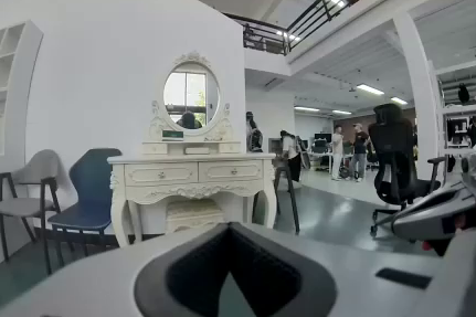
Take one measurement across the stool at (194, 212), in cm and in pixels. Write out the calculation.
Physical size ≈ 32.7 cm
Edges: (167, 218), (219, 208)
Size in the image = sqrt((219 - 167)^2 + (218 - 208)^2) = 53 px
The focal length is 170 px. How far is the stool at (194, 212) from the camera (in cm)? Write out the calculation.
Depth = focal length * physical size / size in the image = 170 * 32.7 / 53 = 104.9 cm
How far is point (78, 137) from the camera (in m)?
1.034
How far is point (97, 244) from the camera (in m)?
1.071
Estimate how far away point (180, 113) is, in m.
1.268
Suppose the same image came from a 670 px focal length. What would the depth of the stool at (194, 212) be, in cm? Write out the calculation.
Depth = focal length * physical size / size in the image = 670 * 32.7 / 53 = 413.4 cm
